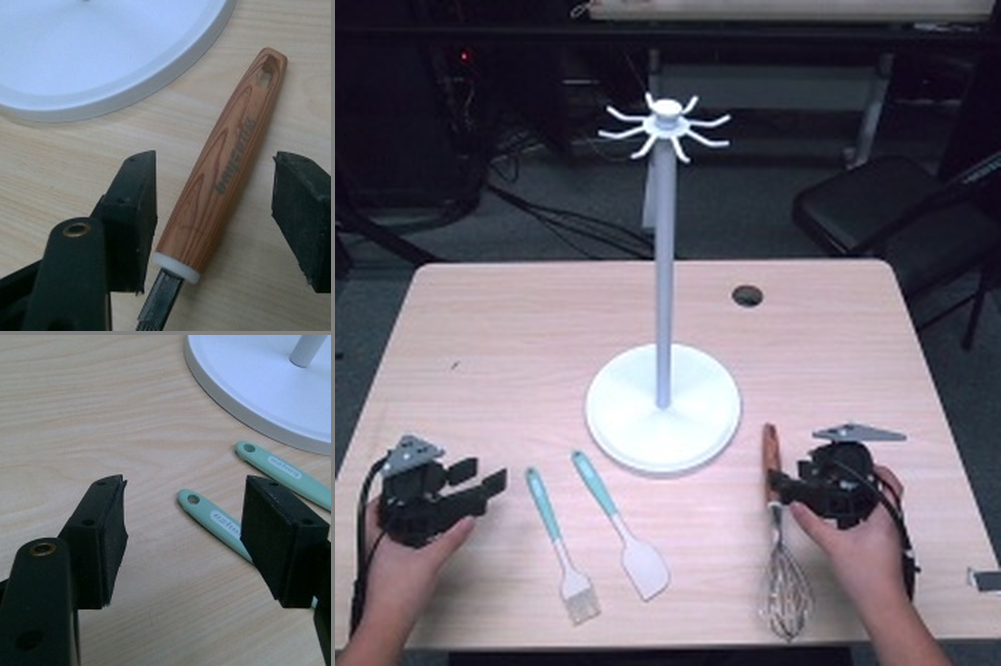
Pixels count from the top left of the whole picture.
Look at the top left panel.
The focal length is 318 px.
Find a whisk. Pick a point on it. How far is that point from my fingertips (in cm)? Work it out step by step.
Where the fingertips would meet: at (214, 174), depth ≈ 11.2 cm
Whisk: at (224, 174), depth ≈ 13.3 cm
Forward = object depth - fingertip depth = 13.3 - 11.2 = 2.1 cm
Right of the fingertips ≈ 0.6 cm
Down from the fingertips ≈ 0.1 cm
Total distance = √(forward² + right² + down²) = √(2.1² + 0.6² + 0.1²) = 2.2 cm
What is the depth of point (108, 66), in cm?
19.1
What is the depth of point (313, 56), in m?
0.17
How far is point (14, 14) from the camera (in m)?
0.24
